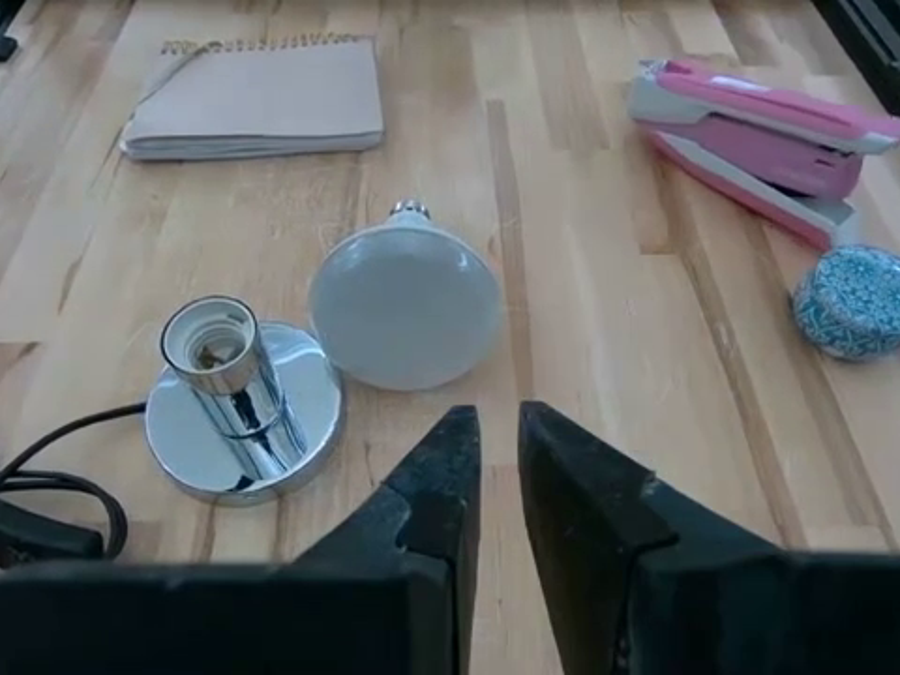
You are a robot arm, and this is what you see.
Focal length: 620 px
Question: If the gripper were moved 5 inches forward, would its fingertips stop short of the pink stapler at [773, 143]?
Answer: yes

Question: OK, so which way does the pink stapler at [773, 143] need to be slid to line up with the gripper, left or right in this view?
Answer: left

